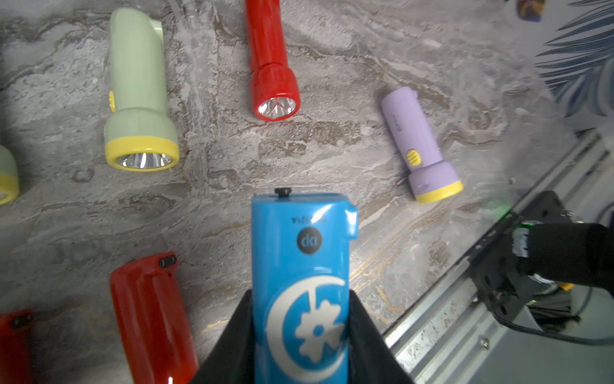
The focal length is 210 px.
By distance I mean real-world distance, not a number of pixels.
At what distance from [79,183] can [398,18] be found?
0.40 m

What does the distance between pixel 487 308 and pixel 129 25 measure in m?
0.44

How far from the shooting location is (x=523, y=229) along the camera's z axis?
26.8cm

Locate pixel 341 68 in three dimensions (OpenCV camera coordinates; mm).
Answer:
(46, -125, 255)

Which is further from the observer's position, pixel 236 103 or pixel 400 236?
pixel 400 236

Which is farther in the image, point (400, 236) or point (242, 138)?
point (400, 236)

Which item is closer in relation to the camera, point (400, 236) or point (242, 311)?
point (242, 311)

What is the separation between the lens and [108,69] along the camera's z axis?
0.613 feet

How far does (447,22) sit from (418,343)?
40.8 centimetres

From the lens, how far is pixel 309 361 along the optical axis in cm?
6.4

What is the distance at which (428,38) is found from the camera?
306 mm

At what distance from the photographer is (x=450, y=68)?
0.31m

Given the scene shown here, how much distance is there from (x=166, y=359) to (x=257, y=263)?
0.414 feet

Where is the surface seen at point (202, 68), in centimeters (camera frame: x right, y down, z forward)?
(-9.7, -10.3, 20.9)

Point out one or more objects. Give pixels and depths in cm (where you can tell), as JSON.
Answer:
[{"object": "plug", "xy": [282, 192]}, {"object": "blue flashlight", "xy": [300, 282], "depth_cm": 6.5}]

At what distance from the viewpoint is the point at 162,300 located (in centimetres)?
14.3

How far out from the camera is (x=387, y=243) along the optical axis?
0.758 ft

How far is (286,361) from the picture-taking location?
0.06m
